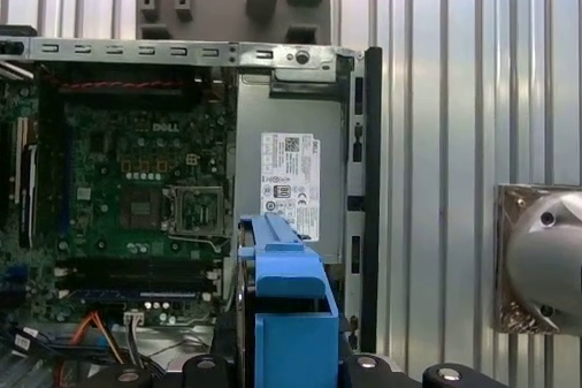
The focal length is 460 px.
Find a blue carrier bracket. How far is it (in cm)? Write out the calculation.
Position in the image: (295, 359)
Endpoints: (255, 322), (338, 314)
Apparent size = sqrt((338 - 255)**2 + (322 - 314)**2) = 83 px
True size ~ 2.1 cm
Depth = focal length * true size / apparent size = 460 * 2.1 / 83 = 11.6 cm
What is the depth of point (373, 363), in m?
0.11
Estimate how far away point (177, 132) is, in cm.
46.9
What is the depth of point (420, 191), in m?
0.49
